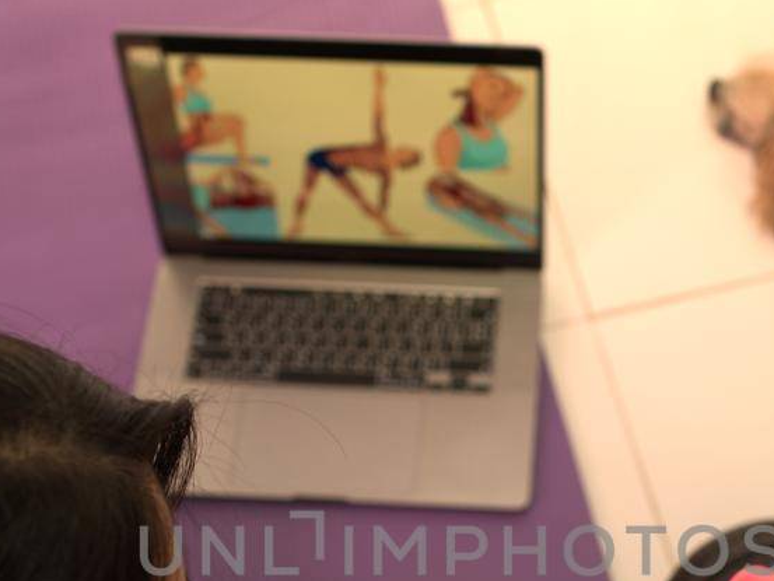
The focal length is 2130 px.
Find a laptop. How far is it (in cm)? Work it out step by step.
Position in the image: (347, 262)
Endpoints: (276, 38), (423, 503)
Apparent size = sqrt((423 - 276)**2 + (503 - 38)**2) = 488 px
Real size ~ 40.3 cm
Depth = focal length * real size / apparent size = 2130 * 40.3 / 488 = 175.9 cm
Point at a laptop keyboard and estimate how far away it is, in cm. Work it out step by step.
Position in the image: (343, 338)
Endpoints: (193, 333), (493, 342)
Apparent size = sqrt((493 - 193)**2 + (342 - 333)**2) = 300 px
Real size ~ 25.0 cm
Depth = focal length * real size / apparent size = 2130 * 25.0 / 300 = 177.5 cm
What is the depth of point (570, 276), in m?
1.894
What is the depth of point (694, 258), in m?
1.903
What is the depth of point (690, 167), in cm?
195.0
